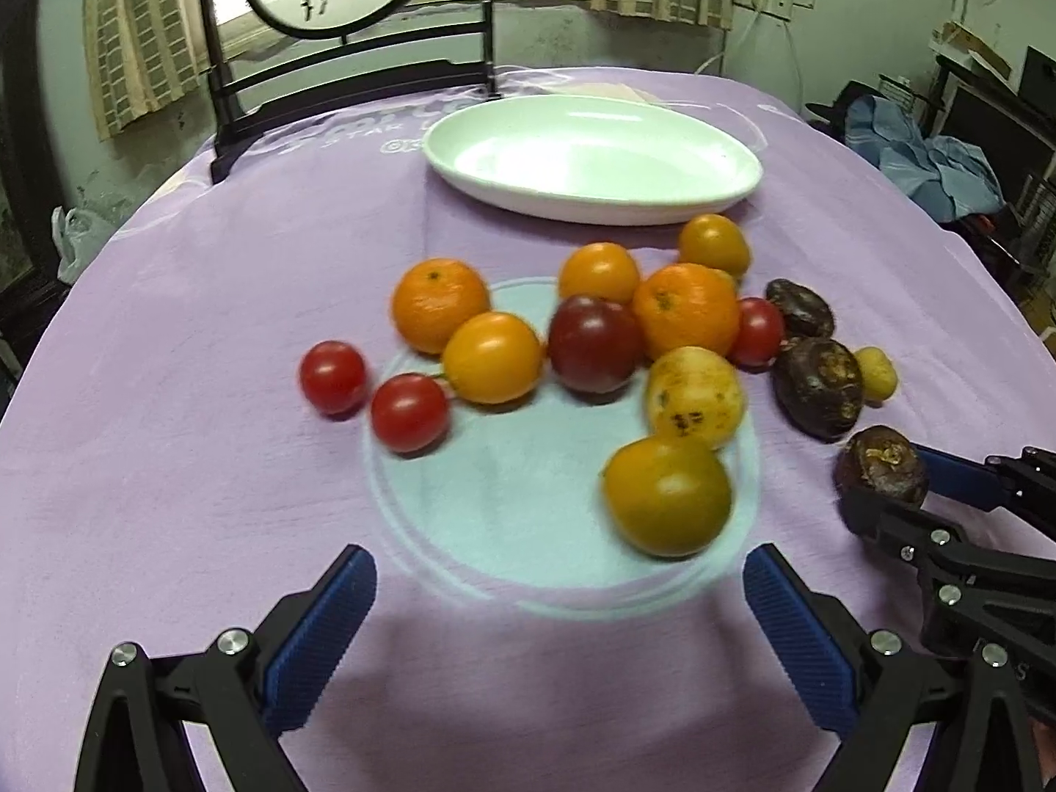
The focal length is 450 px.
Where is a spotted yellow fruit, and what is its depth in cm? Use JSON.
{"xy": [695, 397], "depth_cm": 14.8}
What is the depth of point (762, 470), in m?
0.16
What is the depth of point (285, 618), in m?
0.07
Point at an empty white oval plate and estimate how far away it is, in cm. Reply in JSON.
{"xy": [596, 210], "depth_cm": 22.4}
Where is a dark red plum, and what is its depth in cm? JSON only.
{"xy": [592, 342], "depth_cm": 16.1}
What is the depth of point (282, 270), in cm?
23.3
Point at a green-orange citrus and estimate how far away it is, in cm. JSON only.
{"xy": [665, 496], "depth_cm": 12.4}
